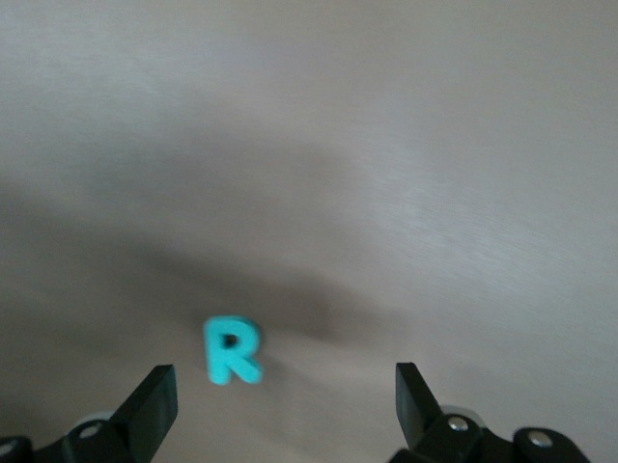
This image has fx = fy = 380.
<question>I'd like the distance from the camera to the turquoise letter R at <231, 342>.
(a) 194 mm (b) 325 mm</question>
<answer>(a)</answer>
